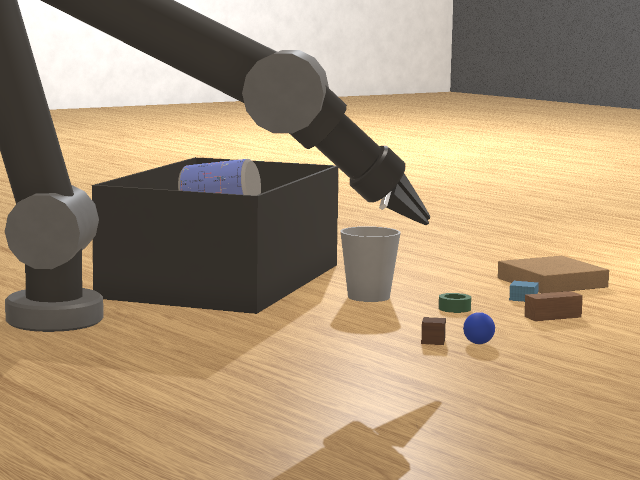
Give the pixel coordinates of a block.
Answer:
[522, 290]

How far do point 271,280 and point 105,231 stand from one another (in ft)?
0.835

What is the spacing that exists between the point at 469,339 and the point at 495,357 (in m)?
0.064

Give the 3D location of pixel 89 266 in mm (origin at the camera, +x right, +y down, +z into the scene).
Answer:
(-382, 44, 2247)

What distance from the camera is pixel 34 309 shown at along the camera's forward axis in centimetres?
180.7

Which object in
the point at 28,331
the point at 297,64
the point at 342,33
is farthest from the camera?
the point at 342,33

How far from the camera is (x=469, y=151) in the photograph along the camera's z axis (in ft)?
13.131

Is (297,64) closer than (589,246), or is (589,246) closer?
(297,64)

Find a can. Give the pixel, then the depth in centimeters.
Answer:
(221,177), 204.2 centimeters

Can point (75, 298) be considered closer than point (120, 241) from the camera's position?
Yes

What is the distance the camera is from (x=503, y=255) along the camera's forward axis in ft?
7.892

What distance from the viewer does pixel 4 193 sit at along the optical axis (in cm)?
302.8

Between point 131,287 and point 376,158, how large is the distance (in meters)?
0.458

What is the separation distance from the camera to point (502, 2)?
6.158m

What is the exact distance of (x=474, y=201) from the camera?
3031mm

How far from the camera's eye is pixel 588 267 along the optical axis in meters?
2.162

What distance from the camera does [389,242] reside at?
2004 mm

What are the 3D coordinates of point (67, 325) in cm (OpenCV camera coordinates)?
(-33.8, 11.5, 181.6)

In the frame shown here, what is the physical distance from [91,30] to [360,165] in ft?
11.972
